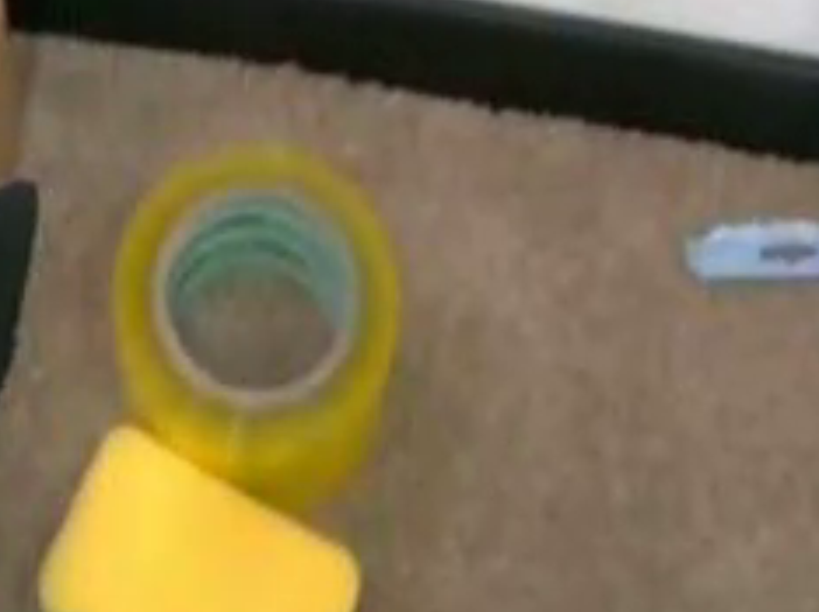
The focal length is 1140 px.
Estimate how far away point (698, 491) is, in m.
0.51
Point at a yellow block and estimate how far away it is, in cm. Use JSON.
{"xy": [183, 585], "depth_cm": 43.6}
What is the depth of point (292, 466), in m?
0.46
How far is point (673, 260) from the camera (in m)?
0.57
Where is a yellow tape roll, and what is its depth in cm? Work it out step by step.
Location: (260, 208)
Edge pixels: (114, 286), (392, 355)
Size in pixels = √((392 - 114)² + (355 - 286)²) = 286 px
Physical size ≈ 11.9 cm
Distance = focal length · physical size / size in pixels = 1140 · 11.9 / 286 = 47.4 cm
